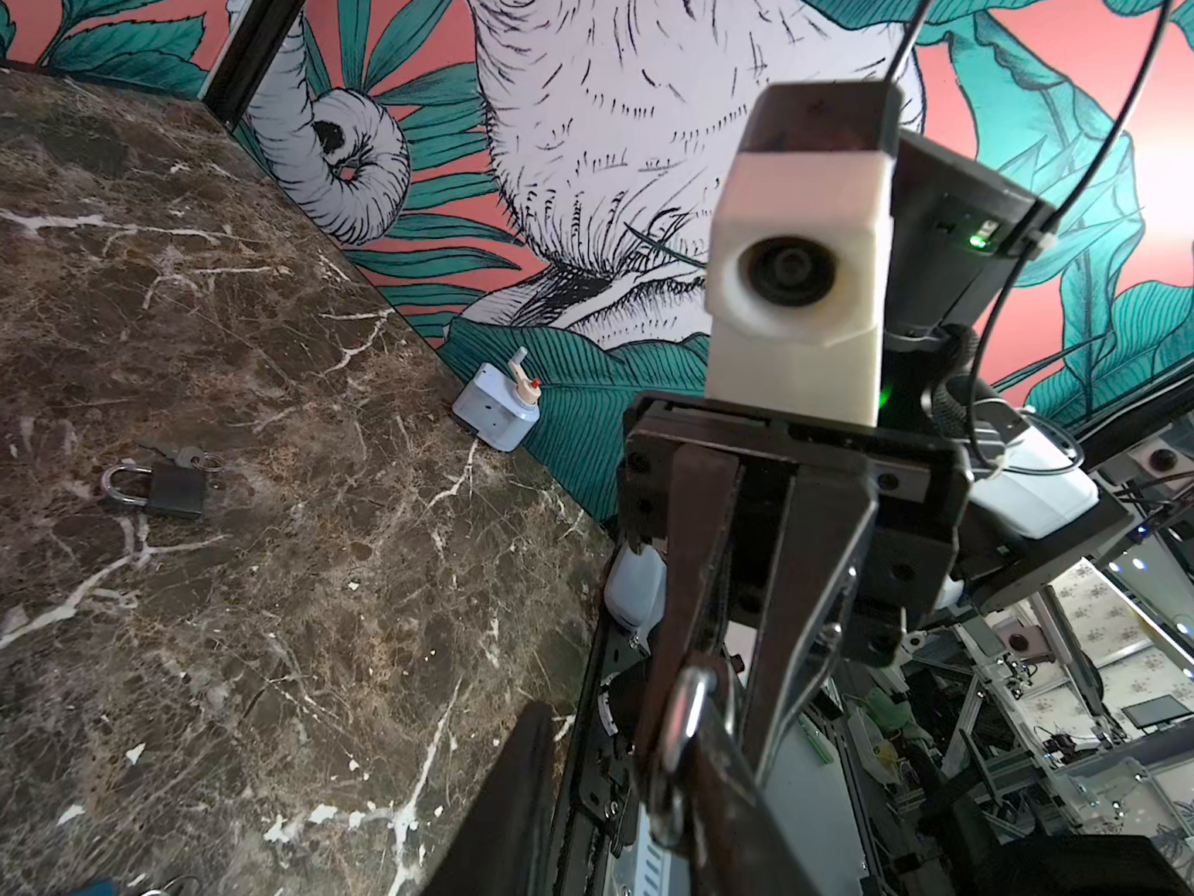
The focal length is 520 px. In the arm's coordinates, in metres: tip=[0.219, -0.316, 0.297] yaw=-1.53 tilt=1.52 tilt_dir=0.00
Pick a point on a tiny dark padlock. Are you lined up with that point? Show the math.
Tiny dark padlock: pixel (179, 486)
Going straight down, the gripper lands: below the picture
Offset right in the picture ≈ -0.120 m
Offset up in the picture ≈ 0.216 m
Picture right, in the arm's axes = (cos(yaw), sin(yaw)) = (cos(-1.53), sin(-1.53)) = (0.041, -0.999)
Picture up, in the arm's axes = (-sin(yaw), cos(yaw)) = (0.999, 0.041)
Move = offset right · picture right + offset up · picture up = -0.120 · (0.041, -0.999) + 0.216 · (0.999, 0.041) = (0.211, 0.129) m
Goal = tip + move = (0.219, -0.316) + (0.211, 0.129) = (0.430, -0.187) m
Distance to move = √(0.211² + 0.129²) = 0.247 m
Lined up (within 0.02 m)? 0.247 ≥ 0.02, so no
